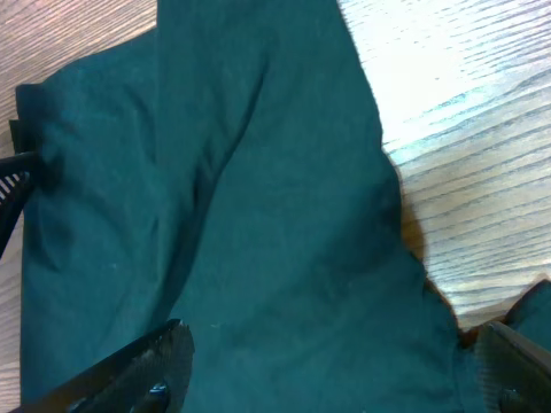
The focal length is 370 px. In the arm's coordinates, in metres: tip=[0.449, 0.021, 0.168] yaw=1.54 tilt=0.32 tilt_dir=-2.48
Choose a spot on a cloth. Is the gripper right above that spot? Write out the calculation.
Cloth: pixel (212, 210)
Spot straight below the gripper: (385, 210)
Offset right in the image ≈ -0.134 m
Offset up in the image ≈ -0.007 m
Image right, in the arm's axes = (cos(yaw), sin(yaw)) = (cos(1.54), sin(1.54)) = (0.031, 1.000)
Image up, in the arm's axes = (-sin(yaw), cos(yaw)) = (-1.000, 0.031)
Move = offset right × image right + offset up × image up = -0.134 × (0.031, 1.000) + (-0.007) × (-1.000, 0.031) = (0.003, -0.134) m
New position = tip + move = (0.449, 0.021) + (0.003, -0.134) = (0.452, -0.113) m
Distance to move = √(0.003² + (-0.134)²) = 0.134 m
Lined up (within 0.02 m)? 0.134 ≥ 0.02, so no
